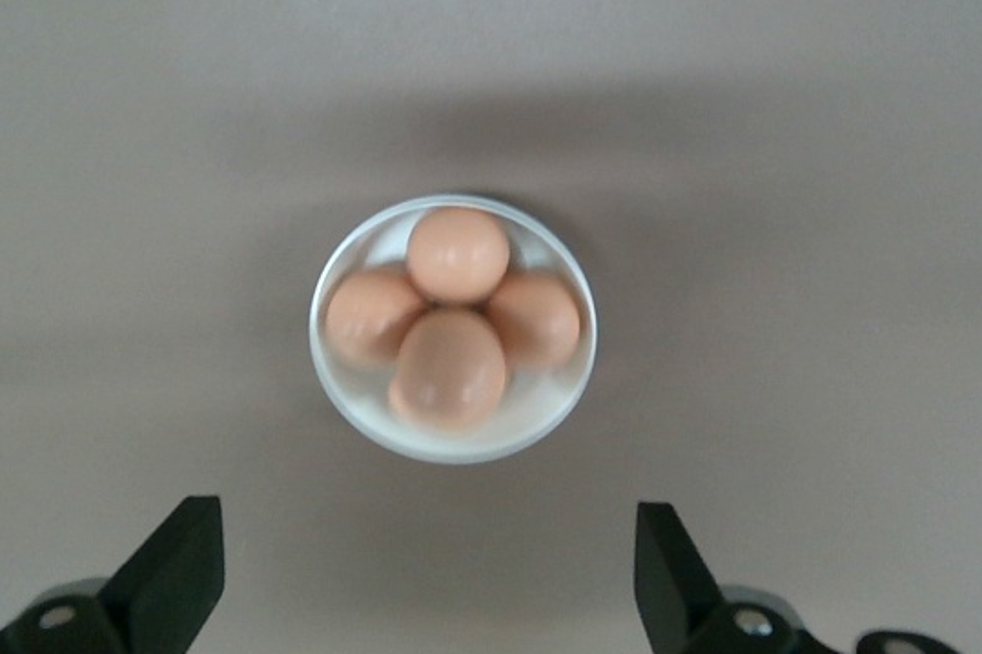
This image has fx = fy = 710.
**Question:** Please work out how wide the white bowl is. Report lengths in inches. Answer in a sentence.
**Answer:** The width of the white bowl is 4.7 in.

**Question:** How wide is the brown egg at (447, 385), for grasping purposes? Report lengths in inches. Answer in a sentence.
**Answer:** The true width of the brown egg at (447, 385) is 1.9 in.

**Question:** The brown egg at (447, 385) and the white bowl at (540, 398): distance? Report lengths in inches. Answer in a sentence.
**Answer:** The estimated distance from the white bowl at (540, 398) to the brown egg at (447, 385) is 1.8 in.

**Question:** How far is the white bowl from me, looking through this camera? Report lengths in inches. Answer in a sentence.
**Answer:** Measured from the camera, the white bowl is 12.3 in away.

